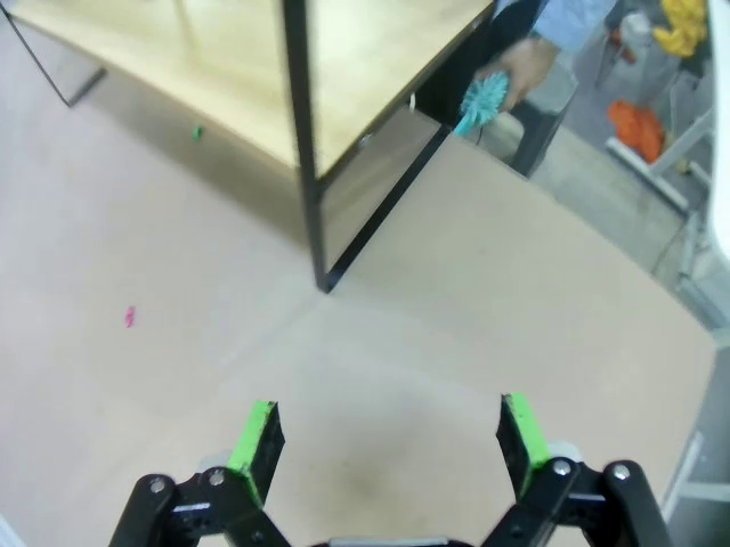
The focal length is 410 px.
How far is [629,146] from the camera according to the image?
57.76 inches

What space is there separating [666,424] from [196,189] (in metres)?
0.51

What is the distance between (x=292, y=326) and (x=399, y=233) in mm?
120

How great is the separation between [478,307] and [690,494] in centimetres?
150.6

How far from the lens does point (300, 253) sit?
1.113ft

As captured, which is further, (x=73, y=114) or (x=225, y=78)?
(x=73, y=114)

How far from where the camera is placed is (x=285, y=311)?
324mm

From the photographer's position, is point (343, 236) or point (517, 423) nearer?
point (517, 423)

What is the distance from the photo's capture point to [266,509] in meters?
0.28

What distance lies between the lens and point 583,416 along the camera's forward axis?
312 mm

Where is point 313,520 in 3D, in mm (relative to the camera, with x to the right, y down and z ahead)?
(-39, 181, 278)

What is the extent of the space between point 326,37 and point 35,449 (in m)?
0.41

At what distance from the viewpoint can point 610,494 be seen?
77mm

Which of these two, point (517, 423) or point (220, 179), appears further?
point (220, 179)

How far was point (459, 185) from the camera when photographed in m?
0.37

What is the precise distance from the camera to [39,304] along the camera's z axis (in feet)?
1.02

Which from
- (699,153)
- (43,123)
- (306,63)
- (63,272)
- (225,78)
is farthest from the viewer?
(699,153)

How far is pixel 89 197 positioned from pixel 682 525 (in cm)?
197.8

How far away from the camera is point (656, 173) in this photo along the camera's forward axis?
1.42 m

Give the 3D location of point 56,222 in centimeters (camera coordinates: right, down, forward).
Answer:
(-31.3, -6.2, 33.4)

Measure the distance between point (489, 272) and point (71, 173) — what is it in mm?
434

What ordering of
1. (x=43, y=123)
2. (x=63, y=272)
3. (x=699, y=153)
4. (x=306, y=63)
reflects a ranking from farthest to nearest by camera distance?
(x=699, y=153)
(x=43, y=123)
(x=63, y=272)
(x=306, y=63)

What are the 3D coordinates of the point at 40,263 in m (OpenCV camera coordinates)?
(-0.323, -0.020, 0.321)
